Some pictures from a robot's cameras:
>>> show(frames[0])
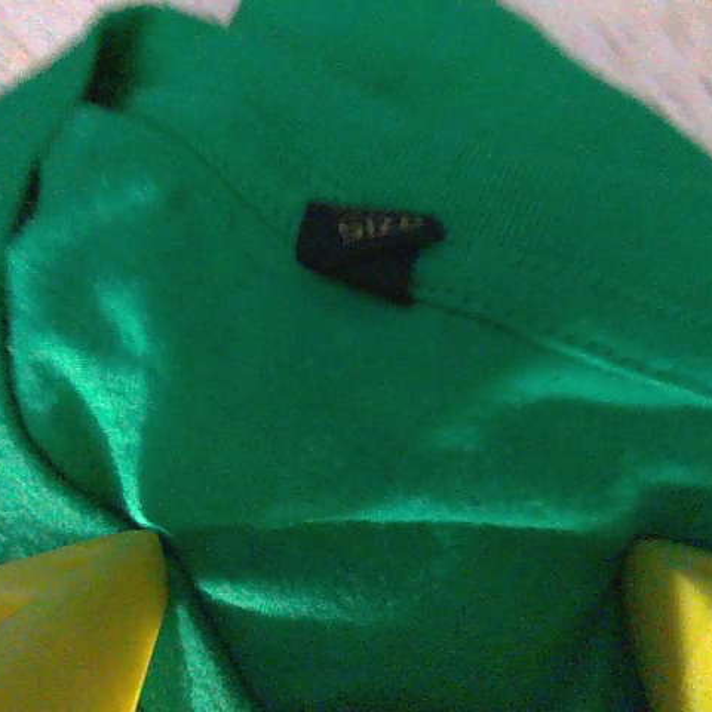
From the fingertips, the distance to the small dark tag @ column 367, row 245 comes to 5.2cm.
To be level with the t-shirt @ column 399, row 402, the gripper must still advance 0.9cm.
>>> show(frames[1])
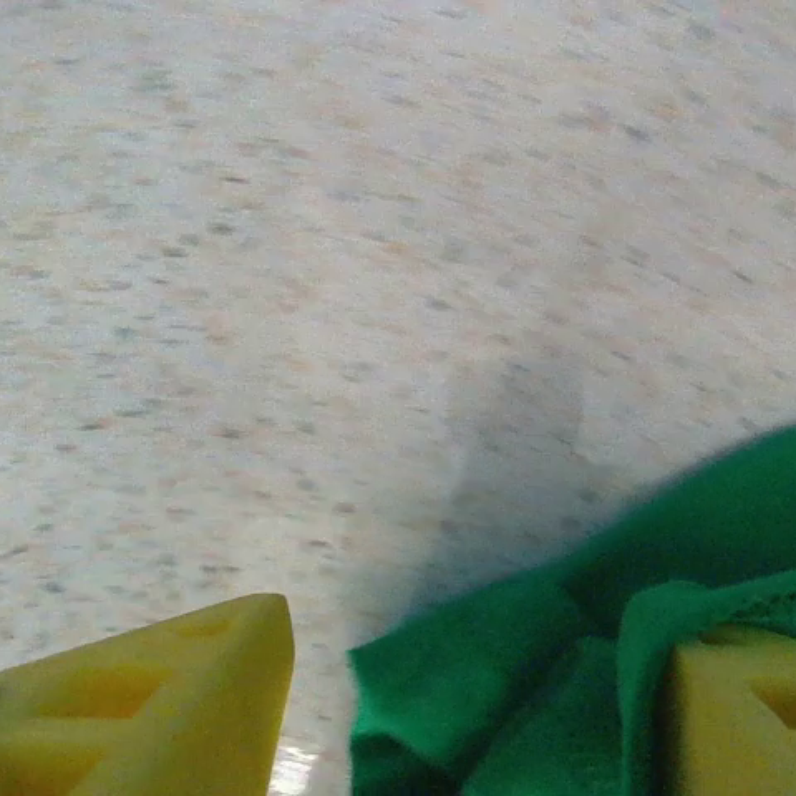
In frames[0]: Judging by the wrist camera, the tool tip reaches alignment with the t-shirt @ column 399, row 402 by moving up.
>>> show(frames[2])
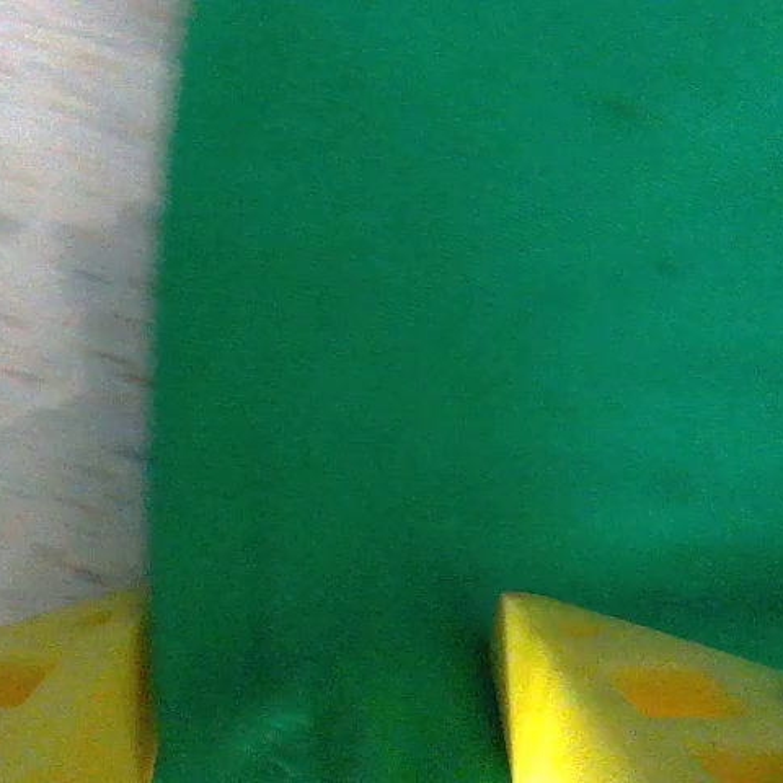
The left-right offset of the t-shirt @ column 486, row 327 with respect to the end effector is 2.4cm to the right.
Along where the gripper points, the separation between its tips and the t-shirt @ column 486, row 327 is 2.6cm.
